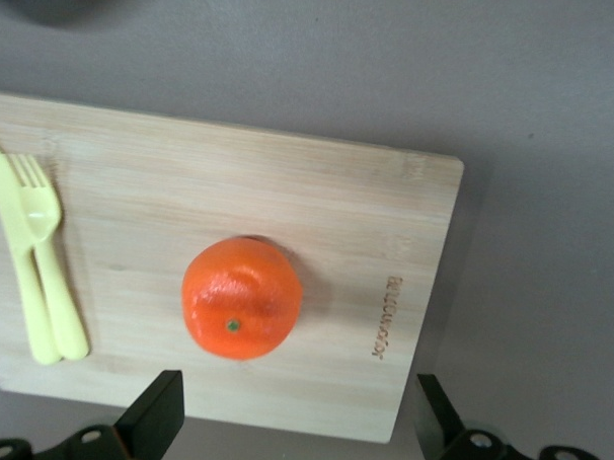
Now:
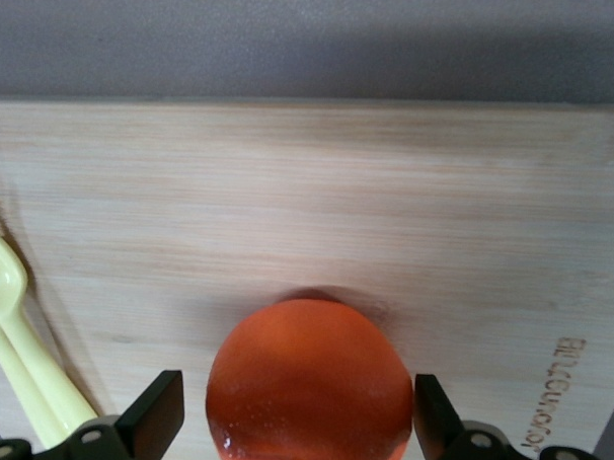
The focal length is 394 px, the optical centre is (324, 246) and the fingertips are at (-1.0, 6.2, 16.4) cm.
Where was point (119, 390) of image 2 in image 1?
[104, 309]
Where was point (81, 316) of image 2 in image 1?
[91, 249]
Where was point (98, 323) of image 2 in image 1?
[102, 255]
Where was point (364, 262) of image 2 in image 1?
[281, 222]
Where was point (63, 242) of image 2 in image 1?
[93, 194]
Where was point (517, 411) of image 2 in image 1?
[369, 328]
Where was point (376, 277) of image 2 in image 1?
[288, 231]
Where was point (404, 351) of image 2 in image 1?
[302, 282]
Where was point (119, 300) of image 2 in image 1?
[121, 238]
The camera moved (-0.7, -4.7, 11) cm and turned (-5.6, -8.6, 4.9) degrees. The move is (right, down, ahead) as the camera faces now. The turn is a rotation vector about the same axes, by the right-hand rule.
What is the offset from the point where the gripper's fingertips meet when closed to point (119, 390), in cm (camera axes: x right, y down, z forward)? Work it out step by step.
In image 1: (104, 309)
Lens distortion: small
Without the rotation = (104, 309) rotated by (5.6, 8.6, -4.9) degrees = (182, 282)
Parallax in y = 282 - 390 = -108 px
Pixels from centre = 282 - 246 = 36 px
Depth = (focal length · move down - pixels from centre · move ahead) / parallax = (394 · (-4.7) - 36 · 11) / (-108) = (-1851.8 - 396) / (-108) = -2247.8 / (-108) = 20.8 cm
Right of the camera ≈ -11.0 cm
Down from the camera ≈ 7.7 cm
Offset = (right, down, depth) - fingertips = (-11.0, 7.7, 20.8) - (-1.0, 6.2, 16.4) = (-10.0, 1.5, 4.4) cm
Between the fingers? no
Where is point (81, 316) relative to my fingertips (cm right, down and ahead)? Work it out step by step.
In image 1: (91, 249)
Lens distortion: small
Without the rotation = (91, 249) rotated by (5.6, 8.6, -4.9) degrees = (164, 228)
Parallax in y = 228 - 316 = -88 px
Pixels from centre = 228 - 246 = -18 px
Depth = (focal length · move down - pixels from centre · move ahead) / parallax = (394 · (-4.7) - (-18) · 11) / (-88) = (-1851.8 - (-198)) / (-88) = -1653.8 / (-88) = 18.8 cm
Right of the camera = (x - centre x) · depth / focal length = (81 - 324) · 18.8 / 394 = -11.6 cm
Down from the camera = (y - centre y) · depth / focal length = (316 - 246) · 18.8 / 394 = 3.3 cm
Offset = (right, down, depth) - fingertips = (-11.6, 3.3, 18.8) - (-1.0, 6.2, 16.4) = (-10.6, -2.9, 2.4) cm
Between the fingers? no
